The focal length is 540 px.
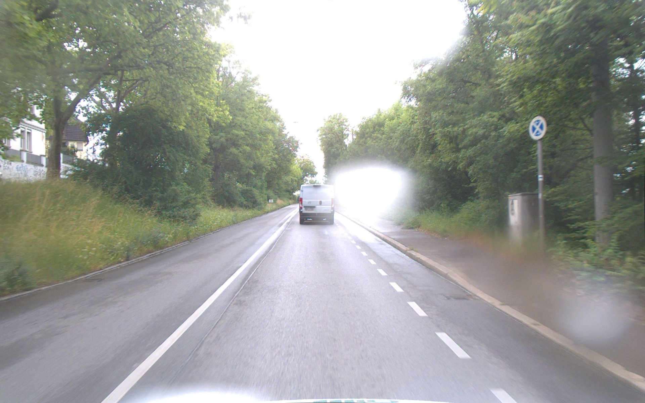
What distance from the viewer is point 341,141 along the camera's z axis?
76.7 metres

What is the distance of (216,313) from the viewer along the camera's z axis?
24.9 ft

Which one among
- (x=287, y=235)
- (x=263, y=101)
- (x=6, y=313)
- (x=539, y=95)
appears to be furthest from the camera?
(x=263, y=101)

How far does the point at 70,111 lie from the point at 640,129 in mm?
21741

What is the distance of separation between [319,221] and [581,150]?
1848cm

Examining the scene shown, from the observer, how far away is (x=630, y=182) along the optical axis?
11142 mm

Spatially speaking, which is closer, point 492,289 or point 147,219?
point 492,289

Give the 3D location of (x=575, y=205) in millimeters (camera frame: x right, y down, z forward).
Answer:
(5314, 154, 11609)

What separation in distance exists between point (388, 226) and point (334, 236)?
5290 mm

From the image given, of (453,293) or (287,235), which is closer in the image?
(453,293)

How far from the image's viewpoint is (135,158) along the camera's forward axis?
2473cm

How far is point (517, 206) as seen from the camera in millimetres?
12548

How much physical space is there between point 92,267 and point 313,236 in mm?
10987

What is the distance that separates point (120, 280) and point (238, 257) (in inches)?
163

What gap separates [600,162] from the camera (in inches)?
407

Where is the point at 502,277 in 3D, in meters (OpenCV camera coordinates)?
(3.43, 1.48, 10.65)

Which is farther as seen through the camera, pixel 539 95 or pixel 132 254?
pixel 132 254

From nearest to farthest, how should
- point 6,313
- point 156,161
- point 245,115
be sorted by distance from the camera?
1. point 6,313
2. point 156,161
3. point 245,115

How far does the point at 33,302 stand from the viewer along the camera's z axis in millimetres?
8896

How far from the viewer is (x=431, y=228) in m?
21.9

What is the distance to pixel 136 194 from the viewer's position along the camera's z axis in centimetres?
2400

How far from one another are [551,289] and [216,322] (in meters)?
5.69

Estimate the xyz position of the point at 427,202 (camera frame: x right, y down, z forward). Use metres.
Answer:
(5.00, 0.22, 27.13)
